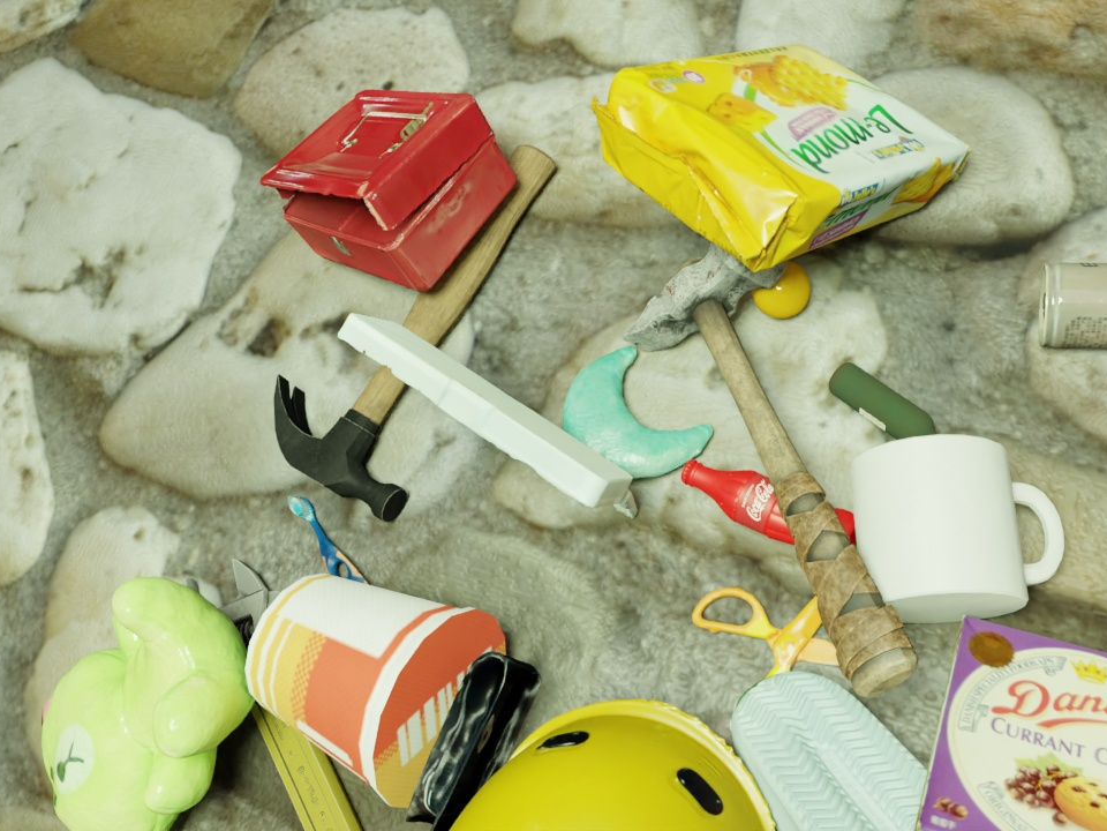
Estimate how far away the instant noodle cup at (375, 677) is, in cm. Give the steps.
Opposite edges: (267, 605), (447, 716)
True size ≈ 13.5 cm
Apparent size = √((447 − 267)² + (716 − 605)²) = 211 px
Focal length ≈ 1060 px
Depth = focal length × true size / apparent size = 1060 × 13.5 / 211 = 67.8 cm
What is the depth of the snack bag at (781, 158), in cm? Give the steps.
Opposite edges: (593, 105), (969, 151)
True size ≈ 24.7 cm
Apparent size = √((969 − 593)² + (151 − 105)²) = 379 px
Depth = focal length × true size / apparent size = 1060 × 24.7 / 379 = 69.1 cm
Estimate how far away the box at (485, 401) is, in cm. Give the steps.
Opposite edges: (345, 318), (625, 500)
True size ≈ 21.5 cm
Apparent size = √((625 − 345)² + (500 − 318)²) = 334 px
Depth = focal length × true size / apparent size = 1060 × 21.5 / 334 = 68.2 cm
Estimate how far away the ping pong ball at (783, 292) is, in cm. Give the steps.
Opposite edges: (761, 312), (807, 273)
True size ≈ 4.1 cm
Apparent size = √((807 − 761)² + (312 − 273)²) = 60 px
Depth = focal length × true size / apparent size = 1060 × 4.1 / 60 = 72.4 cm
